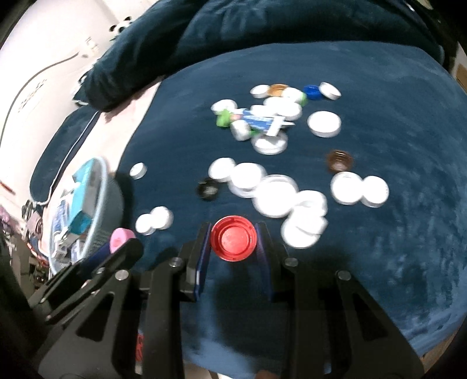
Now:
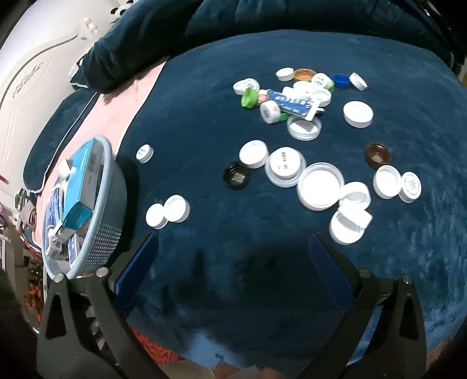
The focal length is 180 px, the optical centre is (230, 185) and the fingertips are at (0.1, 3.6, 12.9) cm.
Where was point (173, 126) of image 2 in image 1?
[162, 146]
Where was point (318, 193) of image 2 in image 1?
[273, 202]
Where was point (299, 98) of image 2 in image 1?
[266, 116]
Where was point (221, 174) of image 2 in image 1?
[196, 188]
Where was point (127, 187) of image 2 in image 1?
[124, 200]
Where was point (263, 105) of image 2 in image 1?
[232, 125]
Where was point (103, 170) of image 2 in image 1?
[101, 185]
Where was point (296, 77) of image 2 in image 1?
[270, 94]
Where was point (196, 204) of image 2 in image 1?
[175, 214]
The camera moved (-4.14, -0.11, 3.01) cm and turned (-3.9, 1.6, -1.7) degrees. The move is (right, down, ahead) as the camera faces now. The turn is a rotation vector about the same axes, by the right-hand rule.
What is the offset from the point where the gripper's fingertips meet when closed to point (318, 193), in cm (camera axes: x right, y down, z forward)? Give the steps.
In image 1: (273, 202)
Lens distortion: too large to triangulate
Depth ~ 14.8 cm
Right of the camera ~ 7.9 cm
Down from the camera ~ 0.7 cm
From the fingertips = (right, down, depth) - fingertips = (7.9, 0.7, 14.8) - (0.1, 3.6, 12.9) = (7.8, -2.9, 1.9) cm
Would the fingertips close on that exact spot? no
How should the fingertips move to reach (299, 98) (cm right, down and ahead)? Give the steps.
In image 1: (266, 116)
Lens distortion: too large to triangulate
Depth ~ 18.9 cm
Right of the camera ~ 8.3 cm
Down from the camera ~ -10.6 cm
From the fingertips = (right, down, depth) - fingertips = (8.3, -10.6, 18.9) - (0.1, 3.6, 12.9) = (8.2, -14.2, 6.0) cm
Would the fingertips close on that exact spot? no
